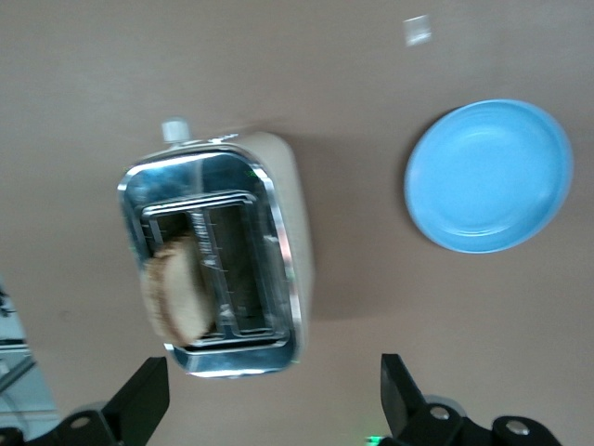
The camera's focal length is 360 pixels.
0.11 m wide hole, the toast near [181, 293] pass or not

yes

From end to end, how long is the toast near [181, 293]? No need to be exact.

0.10 m end to end.

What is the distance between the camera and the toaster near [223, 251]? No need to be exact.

About 0.34 m.

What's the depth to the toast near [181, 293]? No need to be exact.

0.33 m from the camera.

